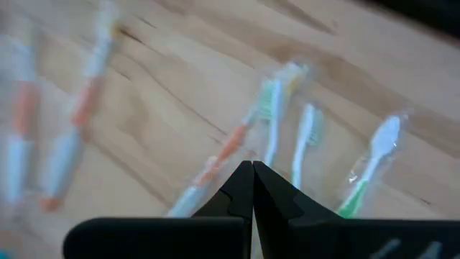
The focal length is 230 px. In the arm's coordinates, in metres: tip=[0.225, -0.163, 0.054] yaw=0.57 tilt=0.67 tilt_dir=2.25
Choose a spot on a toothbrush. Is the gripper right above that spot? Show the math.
Toothbrush: pixel (384, 142)
Spot straight below the gripper: (252, 182)
Offset right in the picture ≈ 0.094 m
Offset up in the picture ≈ 0.026 m
Picture right, in the arm's axes = (cos(yaw), sin(yaw)) = (cos(0.57), sin(0.57)) = (0.842, 0.540)
Picture up, in the arm's axes = (-sin(yaw), cos(yaw)) = (-0.540, 0.842)
Move = offset right × picture right + offset up × picture up = 0.094 × (0.842, 0.540) + 0.026 × (-0.540, 0.842) = (0.065, 0.073) m
Goal = tip + move = (0.225, -0.163) + (0.065, 0.073) = (0.290, -0.090) m
Distance to move = √(0.065² + 0.073²) = 0.098 m
Lined up (within 0.02 m)? 0.098 ≥ 0.02, so no
